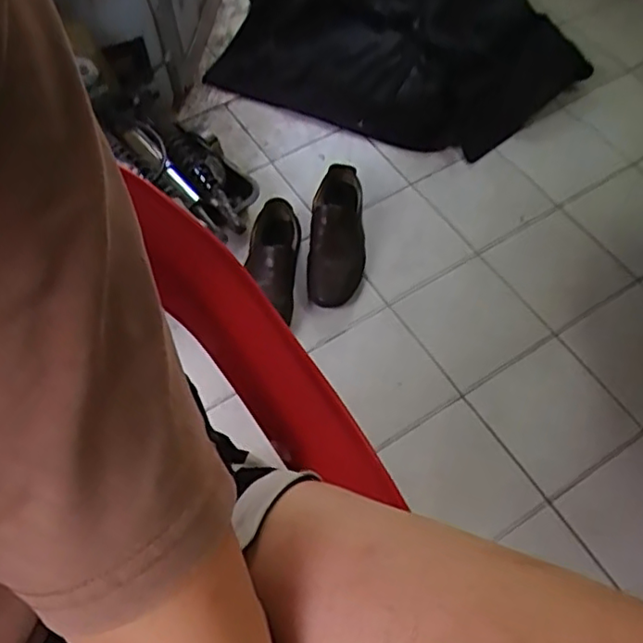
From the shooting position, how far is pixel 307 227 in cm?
118.4

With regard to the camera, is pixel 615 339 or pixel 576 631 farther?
pixel 615 339

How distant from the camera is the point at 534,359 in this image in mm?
1028

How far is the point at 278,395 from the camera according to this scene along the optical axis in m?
0.387

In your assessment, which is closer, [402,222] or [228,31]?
[402,222]

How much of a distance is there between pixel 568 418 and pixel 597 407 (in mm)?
54

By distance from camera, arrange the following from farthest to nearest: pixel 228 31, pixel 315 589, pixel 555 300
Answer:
1. pixel 228 31
2. pixel 555 300
3. pixel 315 589

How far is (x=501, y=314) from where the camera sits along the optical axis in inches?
43.32

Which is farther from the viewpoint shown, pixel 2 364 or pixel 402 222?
pixel 402 222

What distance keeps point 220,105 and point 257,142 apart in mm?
133

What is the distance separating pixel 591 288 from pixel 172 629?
1068 mm

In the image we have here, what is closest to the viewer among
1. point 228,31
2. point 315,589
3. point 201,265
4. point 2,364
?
point 2,364

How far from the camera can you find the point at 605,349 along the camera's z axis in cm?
102.9

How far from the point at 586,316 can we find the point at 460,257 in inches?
9.48

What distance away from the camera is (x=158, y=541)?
206 millimetres

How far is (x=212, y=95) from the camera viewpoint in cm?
137.0

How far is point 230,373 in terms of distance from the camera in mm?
410

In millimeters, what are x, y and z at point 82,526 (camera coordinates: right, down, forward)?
(-75, 64, 195)

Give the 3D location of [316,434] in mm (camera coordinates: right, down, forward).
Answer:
(-3, 68, 375)

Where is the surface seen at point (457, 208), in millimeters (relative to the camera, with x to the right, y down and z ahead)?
(261, -218, 1199)

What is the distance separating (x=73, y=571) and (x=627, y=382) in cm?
99.1

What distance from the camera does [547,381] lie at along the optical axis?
3.318 feet

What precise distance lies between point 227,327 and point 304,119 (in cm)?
101.7
